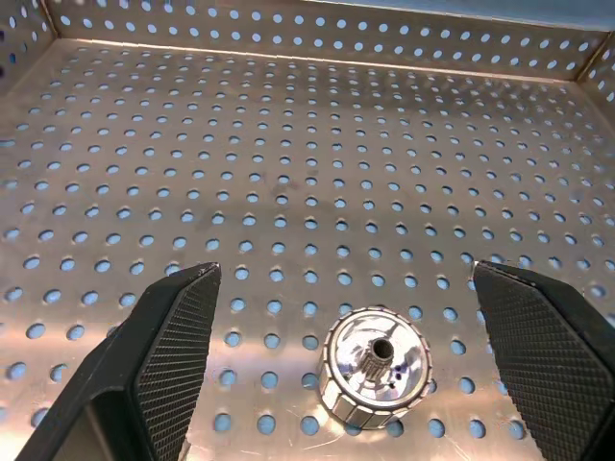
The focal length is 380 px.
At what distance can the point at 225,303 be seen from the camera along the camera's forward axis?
0.683 feet

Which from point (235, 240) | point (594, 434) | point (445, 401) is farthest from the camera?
point (235, 240)

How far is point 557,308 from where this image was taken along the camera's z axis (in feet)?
0.237

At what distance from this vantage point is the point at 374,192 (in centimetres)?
26.8

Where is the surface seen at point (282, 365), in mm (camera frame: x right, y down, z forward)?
(-10, 69, 192)

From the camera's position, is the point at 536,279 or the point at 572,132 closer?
the point at 536,279

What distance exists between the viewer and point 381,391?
0.506 ft

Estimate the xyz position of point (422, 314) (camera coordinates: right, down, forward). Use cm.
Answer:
(6.8, 4.8, 21.5)

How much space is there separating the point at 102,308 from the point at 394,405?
0.507ft

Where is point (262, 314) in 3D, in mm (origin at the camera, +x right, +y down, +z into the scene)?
(-21, 46, 207)

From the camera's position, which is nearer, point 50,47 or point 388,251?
point 388,251

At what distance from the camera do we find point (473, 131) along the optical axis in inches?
12.59

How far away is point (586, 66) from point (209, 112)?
0.361 m

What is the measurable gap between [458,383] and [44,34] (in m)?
0.413

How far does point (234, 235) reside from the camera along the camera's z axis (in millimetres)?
236

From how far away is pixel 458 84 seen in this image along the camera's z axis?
358 mm

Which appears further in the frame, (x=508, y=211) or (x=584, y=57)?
(x=584, y=57)

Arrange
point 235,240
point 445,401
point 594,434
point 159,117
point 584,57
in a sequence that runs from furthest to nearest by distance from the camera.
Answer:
point 584,57
point 159,117
point 235,240
point 445,401
point 594,434

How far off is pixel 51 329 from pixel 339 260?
159 millimetres

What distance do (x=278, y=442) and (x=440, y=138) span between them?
0.252 m

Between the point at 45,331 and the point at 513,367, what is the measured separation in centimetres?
20.9

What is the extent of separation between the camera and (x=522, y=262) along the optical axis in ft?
0.802

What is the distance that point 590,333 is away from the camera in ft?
0.214
